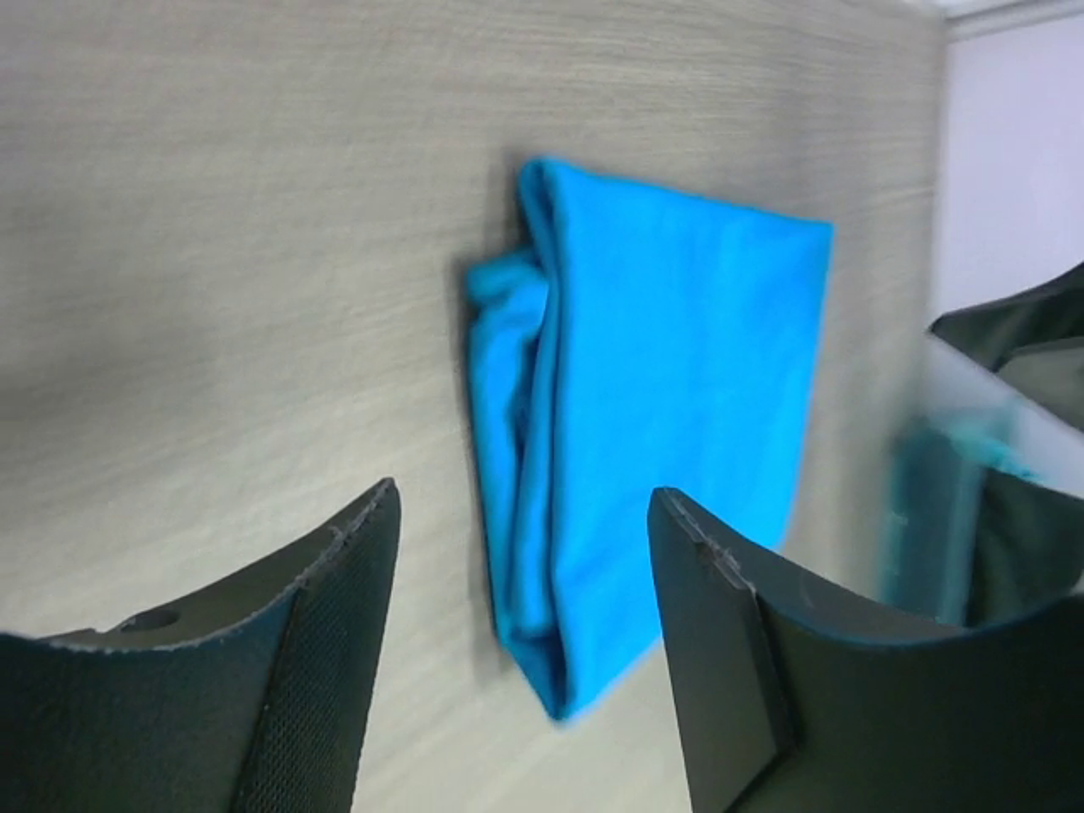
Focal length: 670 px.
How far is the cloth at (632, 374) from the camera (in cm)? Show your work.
Actual span ≈ 22.1 cm
Opposite edges: (581, 711), (661, 188)
Apparent span = √((661 − 581)² + (711 − 188)²) = 529 px
Depth = focal length × actual span ÷ apparent span = 670 × 22.1 ÷ 529 = 28.0 cm
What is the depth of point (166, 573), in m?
0.179
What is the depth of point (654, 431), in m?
0.311
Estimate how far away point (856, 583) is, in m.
0.621
